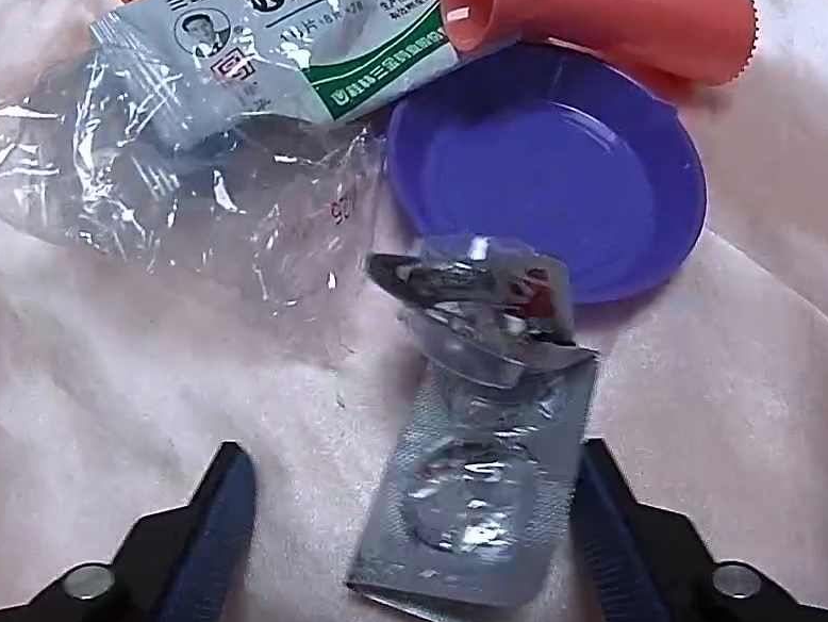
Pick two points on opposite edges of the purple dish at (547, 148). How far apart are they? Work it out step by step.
True size ~ 7.8 cm
Opposite edges: (403, 101), (701, 230)
Size in pixels = sqrt((701 - 403)**2 + (230 - 101)**2) = 325 px
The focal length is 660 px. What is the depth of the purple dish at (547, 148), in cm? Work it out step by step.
Distance = focal length * true size / size in pixels = 660 * 7.8 / 325 = 15.8 cm
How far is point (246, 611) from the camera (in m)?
0.11
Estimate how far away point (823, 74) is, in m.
0.19
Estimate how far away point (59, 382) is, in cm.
12.9
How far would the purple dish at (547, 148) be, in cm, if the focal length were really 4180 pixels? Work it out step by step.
Distance = focal length * true size / size in pixels = 4180 * 7.8 / 325 = 100.3 cm
